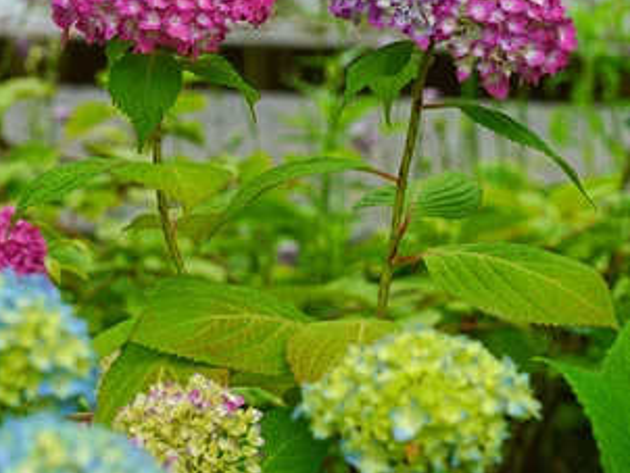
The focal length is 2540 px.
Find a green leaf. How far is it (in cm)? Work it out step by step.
Pixel: (524, 284)
Edge pixels: (424, 259), (612, 307)
Span in pixels = sqrt((612 - 424)^2 + (307 - 259)^2) = 194 px
Physical span: about 11.8 cm
Distance = focal length * physical span / span in pixels = 2540 * 11.8 / 194 = 154.5 cm
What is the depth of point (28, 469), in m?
1.08
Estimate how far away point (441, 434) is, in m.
1.21
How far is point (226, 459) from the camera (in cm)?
139.7
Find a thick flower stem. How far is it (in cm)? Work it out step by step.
Pixel: (403, 184)
Edge pixels: (380, 319), (428, 46)
Span in pixels = sqrt((428 - 380)^2 + (319 - 46)^2) = 277 px
Physical span: about 17.4 cm
Distance = focal length * physical span / span in pixels = 2540 * 17.4 / 277 = 159.6 cm
